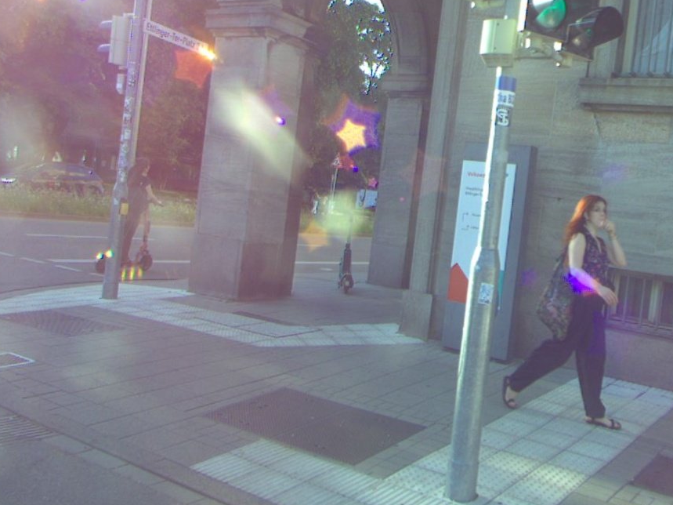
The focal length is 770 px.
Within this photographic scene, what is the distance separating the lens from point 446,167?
7.82m

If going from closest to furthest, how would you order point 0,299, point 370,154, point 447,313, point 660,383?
1. point 660,383
2. point 447,313
3. point 0,299
4. point 370,154

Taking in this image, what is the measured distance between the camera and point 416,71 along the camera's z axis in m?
12.6

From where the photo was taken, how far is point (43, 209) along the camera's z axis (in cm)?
1965

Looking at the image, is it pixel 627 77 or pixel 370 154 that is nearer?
pixel 627 77

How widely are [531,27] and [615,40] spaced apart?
0.61 metres

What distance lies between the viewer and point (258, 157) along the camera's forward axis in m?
9.51

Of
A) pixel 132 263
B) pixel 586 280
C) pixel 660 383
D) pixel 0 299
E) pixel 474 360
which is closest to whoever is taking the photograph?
pixel 586 280

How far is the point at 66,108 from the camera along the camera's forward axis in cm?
4038

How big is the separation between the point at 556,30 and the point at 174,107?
132 ft

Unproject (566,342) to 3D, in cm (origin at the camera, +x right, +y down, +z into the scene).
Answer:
(165, 62, 544)

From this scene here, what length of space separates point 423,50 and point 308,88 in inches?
120

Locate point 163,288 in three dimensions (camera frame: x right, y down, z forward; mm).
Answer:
(-2255, 455, 10623)

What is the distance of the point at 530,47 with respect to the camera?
372cm

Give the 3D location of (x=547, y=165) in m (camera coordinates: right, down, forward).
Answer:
(2.01, -0.80, 7.17)

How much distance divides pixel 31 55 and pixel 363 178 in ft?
77.0

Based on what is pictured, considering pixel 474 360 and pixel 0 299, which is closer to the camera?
pixel 474 360

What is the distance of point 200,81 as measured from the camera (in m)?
55.1

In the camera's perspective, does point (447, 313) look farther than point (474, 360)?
Yes

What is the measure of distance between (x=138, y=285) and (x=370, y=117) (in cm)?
5604

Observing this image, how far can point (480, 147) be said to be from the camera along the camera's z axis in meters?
7.13

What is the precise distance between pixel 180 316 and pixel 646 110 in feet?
16.8

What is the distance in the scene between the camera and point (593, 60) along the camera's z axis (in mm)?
4010
